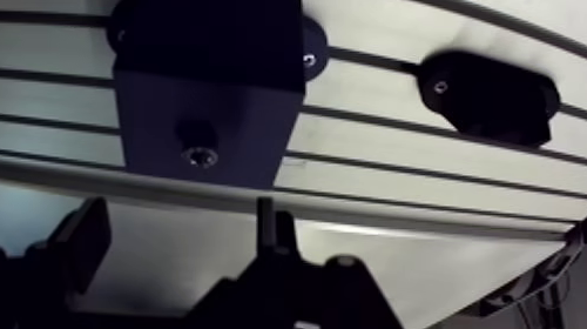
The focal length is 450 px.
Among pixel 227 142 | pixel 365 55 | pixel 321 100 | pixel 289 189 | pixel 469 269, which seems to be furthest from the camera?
pixel 469 269

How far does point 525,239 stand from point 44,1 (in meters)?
0.476

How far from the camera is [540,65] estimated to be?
0.242m

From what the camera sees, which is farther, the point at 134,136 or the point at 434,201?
the point at 434,201

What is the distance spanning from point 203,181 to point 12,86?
6.31 inches

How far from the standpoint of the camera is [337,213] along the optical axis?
39.4 cm

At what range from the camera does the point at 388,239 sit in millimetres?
421

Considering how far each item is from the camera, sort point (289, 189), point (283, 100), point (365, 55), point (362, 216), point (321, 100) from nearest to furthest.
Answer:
point (283, 100)
point (365, 55)
point (321, 100)
point (289, 189)
point (362, 216)

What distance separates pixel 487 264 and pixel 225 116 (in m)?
0.413

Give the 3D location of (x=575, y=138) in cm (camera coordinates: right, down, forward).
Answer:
(22.1, -2.0, 30.0)

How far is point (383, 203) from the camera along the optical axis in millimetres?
386

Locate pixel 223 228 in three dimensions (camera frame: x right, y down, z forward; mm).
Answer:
(-63, 58, 400)

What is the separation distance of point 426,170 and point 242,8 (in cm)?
21.5

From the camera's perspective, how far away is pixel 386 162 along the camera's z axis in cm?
33.0

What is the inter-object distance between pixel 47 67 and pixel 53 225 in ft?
0.710

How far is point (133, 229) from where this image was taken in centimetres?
40.5

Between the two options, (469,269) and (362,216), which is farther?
(469,269)

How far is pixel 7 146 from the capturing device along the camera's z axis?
314mm

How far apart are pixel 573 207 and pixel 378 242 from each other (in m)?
0.210

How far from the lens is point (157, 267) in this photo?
1.596 feet

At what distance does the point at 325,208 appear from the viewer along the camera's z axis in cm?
38.9

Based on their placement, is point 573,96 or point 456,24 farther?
point 573,96

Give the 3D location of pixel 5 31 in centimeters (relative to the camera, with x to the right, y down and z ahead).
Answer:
(-16.9, -8.0, 21.8)
